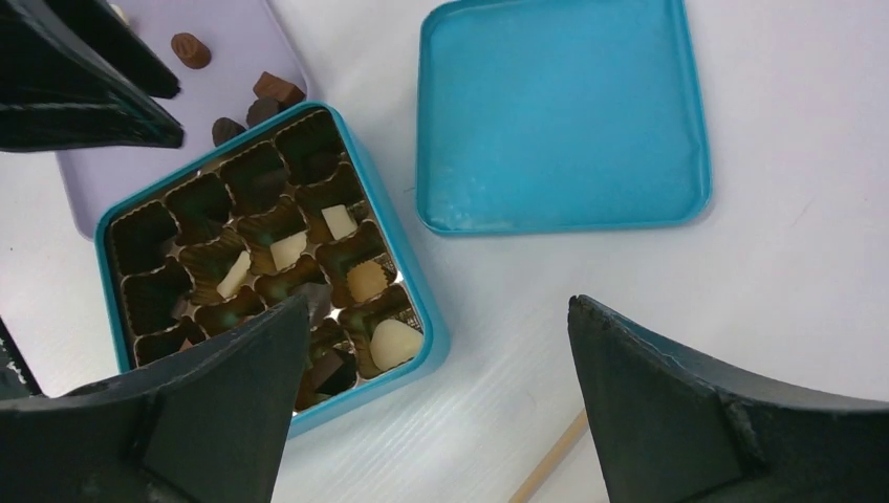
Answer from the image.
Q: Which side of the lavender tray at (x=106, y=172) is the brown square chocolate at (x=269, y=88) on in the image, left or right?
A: right
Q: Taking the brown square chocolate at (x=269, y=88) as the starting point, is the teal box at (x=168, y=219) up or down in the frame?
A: down
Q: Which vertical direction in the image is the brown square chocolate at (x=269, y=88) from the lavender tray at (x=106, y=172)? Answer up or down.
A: up
